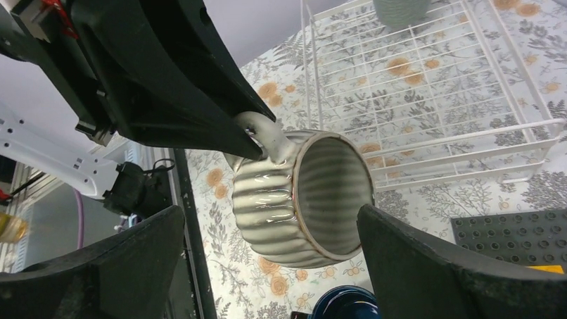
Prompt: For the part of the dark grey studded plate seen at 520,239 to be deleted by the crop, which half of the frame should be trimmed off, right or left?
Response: right

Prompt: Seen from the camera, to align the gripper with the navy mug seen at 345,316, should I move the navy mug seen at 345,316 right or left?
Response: left

